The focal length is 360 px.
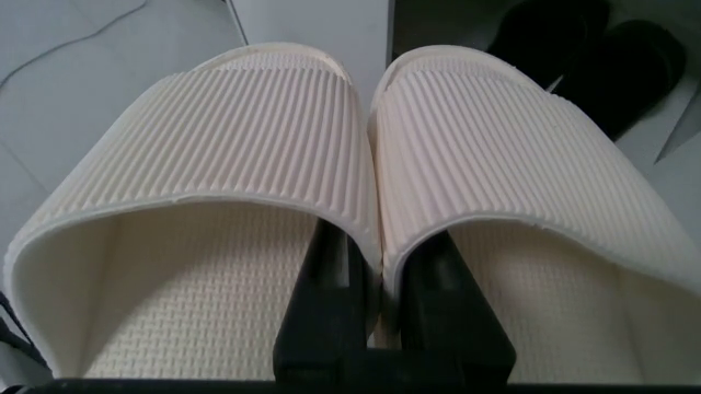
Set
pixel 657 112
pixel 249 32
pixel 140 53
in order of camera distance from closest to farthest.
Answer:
pixel 657 112 < pixel 249 32 < pixel 140 53

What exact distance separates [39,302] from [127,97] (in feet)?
3.730

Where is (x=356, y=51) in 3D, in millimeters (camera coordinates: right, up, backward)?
(10, 168, -429)

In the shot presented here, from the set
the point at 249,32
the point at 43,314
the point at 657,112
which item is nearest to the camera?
the point at 43,314

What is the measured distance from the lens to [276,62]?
0.177m

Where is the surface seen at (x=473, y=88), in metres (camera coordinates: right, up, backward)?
(0.046, 0.039, -0.133)

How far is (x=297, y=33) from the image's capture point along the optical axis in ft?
1.579

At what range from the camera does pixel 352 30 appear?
407 mm

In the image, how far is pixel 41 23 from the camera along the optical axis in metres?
1.235

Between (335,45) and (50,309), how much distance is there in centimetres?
40.7

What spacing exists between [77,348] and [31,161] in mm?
1199

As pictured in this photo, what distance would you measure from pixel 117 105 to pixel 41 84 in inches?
12.03

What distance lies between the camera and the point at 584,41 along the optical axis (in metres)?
0.434

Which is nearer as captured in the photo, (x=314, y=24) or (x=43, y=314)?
(x=43, y=314)

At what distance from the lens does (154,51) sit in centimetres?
111.5

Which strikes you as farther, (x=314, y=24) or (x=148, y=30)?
(x=148, y=30)

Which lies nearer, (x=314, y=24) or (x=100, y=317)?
(x=100, y=317)

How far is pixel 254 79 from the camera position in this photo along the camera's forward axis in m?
0.133

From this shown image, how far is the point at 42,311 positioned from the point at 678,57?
0.575 metres

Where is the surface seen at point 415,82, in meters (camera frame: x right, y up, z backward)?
(0.026, 0.043, -0.139)

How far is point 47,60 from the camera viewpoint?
3.794 ft

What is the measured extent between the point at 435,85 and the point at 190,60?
1.131m

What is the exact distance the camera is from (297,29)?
47.4 centimetres
